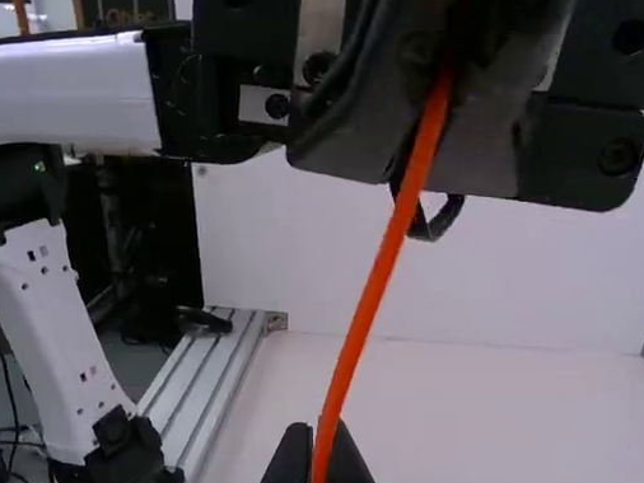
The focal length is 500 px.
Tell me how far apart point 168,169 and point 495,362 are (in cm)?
134.6

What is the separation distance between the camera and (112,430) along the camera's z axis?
0.409 m

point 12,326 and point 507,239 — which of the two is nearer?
point 12,326

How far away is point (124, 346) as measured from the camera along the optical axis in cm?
196.0

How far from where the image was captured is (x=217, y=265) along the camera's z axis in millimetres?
886

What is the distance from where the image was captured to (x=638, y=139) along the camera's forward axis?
0.341 ft

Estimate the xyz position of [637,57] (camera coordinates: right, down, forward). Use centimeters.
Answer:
(6.7, -3.9, 10.9)

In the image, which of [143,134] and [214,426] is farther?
[214,426]

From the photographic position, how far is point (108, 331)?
206.2 centimetres

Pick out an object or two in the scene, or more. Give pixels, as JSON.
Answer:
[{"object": "strap", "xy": [378, 278]}]

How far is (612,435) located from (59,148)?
0.759 metres

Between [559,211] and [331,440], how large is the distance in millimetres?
793

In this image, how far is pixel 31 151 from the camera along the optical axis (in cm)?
35.9

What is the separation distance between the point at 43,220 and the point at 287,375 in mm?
506

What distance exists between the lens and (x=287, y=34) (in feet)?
0.390

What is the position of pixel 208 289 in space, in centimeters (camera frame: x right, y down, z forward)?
(-20.9, 8.8, 90.9)

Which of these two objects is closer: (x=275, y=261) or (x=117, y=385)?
(x=117, y=385)

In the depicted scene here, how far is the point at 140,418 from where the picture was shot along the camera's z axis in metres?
0.439
